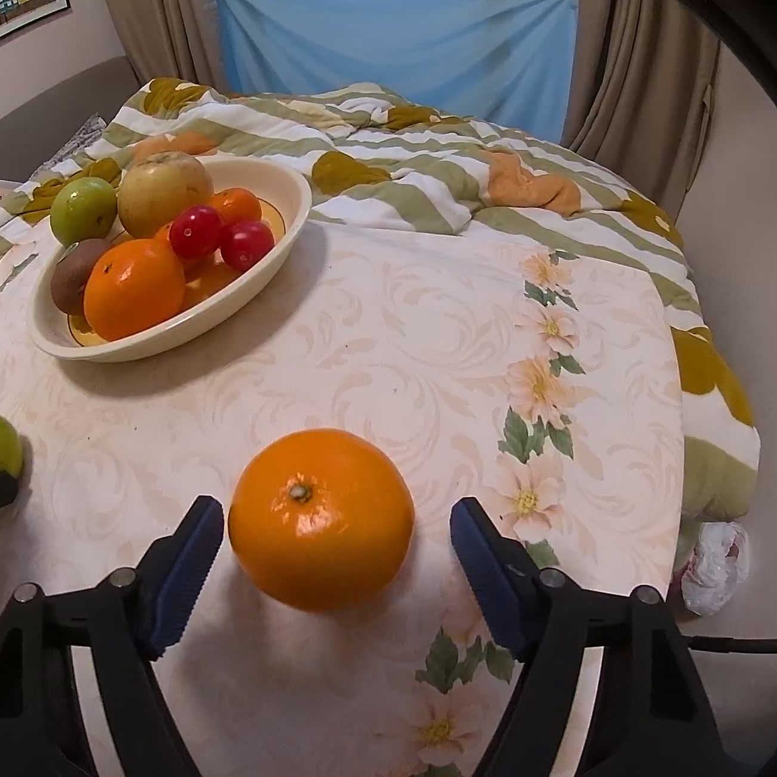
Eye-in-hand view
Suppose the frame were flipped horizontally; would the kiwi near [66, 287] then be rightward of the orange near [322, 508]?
yes

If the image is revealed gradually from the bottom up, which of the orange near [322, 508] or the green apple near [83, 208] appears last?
the green apple

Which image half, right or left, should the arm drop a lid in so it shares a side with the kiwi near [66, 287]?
left

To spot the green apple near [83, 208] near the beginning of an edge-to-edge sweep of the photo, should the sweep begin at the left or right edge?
left

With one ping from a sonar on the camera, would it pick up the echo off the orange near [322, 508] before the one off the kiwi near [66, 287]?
yes

